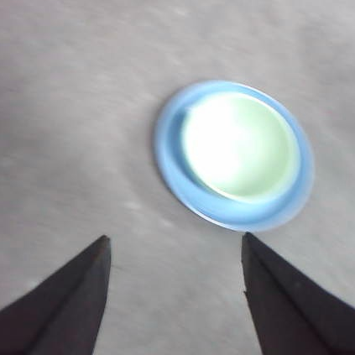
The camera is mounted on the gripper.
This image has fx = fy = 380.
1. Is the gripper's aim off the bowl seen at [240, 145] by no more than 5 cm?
no
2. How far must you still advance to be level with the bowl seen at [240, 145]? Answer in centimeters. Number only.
36.8
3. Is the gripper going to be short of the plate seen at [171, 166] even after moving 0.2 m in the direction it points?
yes
